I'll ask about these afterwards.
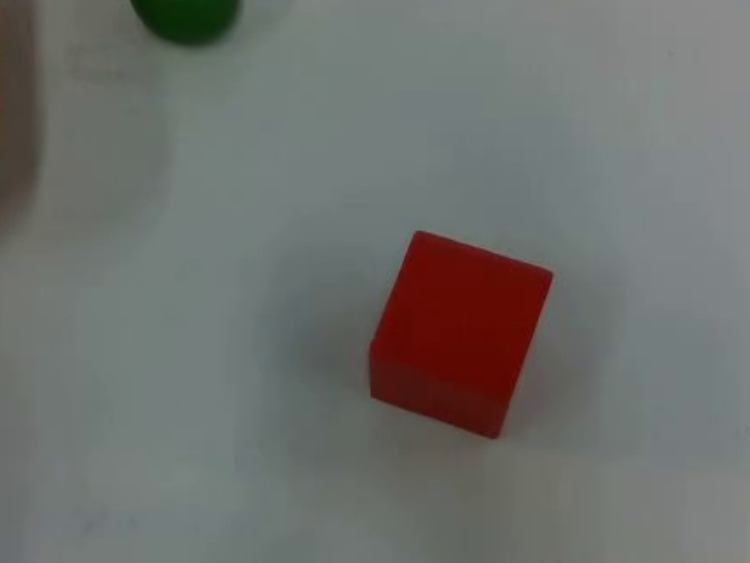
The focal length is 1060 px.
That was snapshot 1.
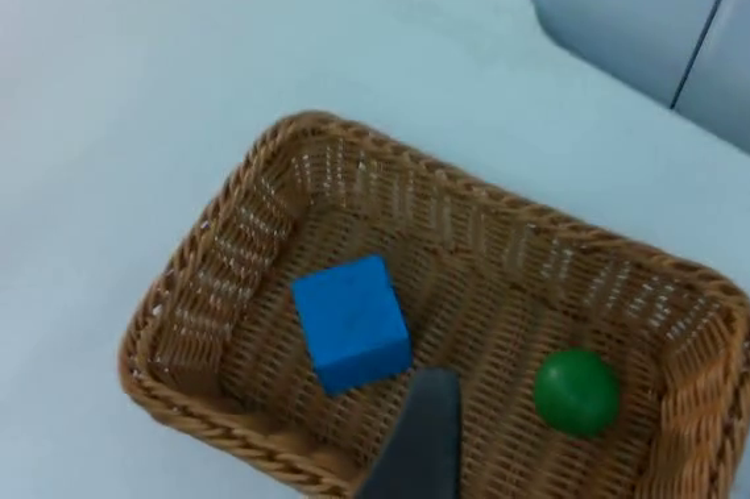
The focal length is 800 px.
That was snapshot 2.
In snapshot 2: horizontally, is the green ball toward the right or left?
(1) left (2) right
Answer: 2
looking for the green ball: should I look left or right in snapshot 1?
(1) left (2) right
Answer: 1
